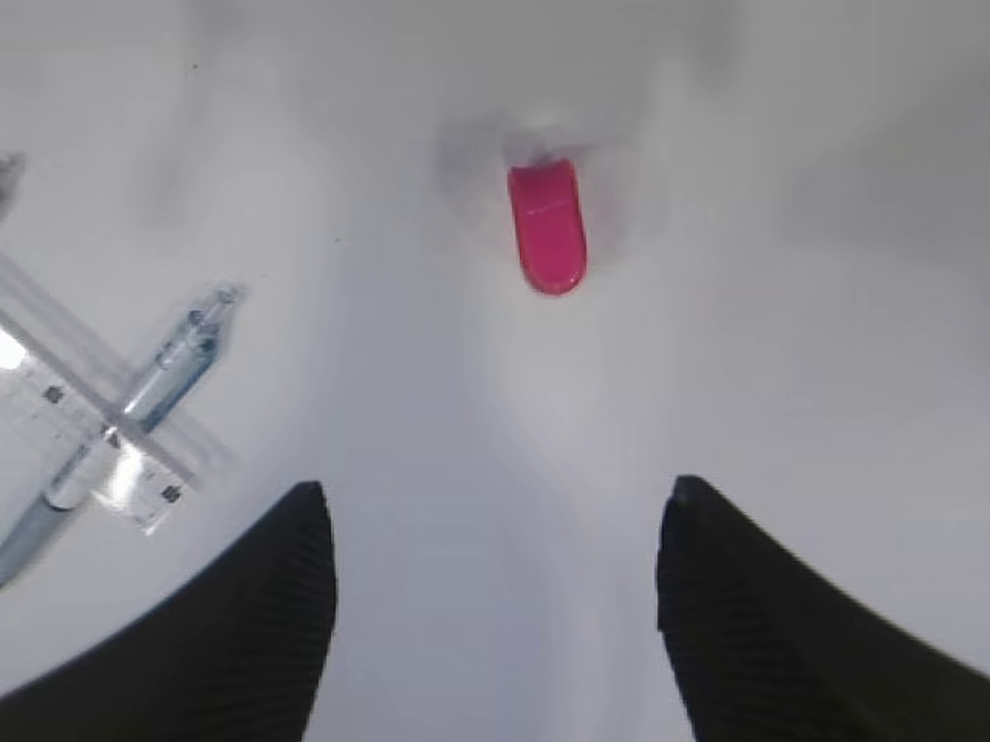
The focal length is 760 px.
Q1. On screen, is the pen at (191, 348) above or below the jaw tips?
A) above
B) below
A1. A

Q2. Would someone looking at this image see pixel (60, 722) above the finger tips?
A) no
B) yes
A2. A

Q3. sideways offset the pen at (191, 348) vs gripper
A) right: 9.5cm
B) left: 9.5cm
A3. B

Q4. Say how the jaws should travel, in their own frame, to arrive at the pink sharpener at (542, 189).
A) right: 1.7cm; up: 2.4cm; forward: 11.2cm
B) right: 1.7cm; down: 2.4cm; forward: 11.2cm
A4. A

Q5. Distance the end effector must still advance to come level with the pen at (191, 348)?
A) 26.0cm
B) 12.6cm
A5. B

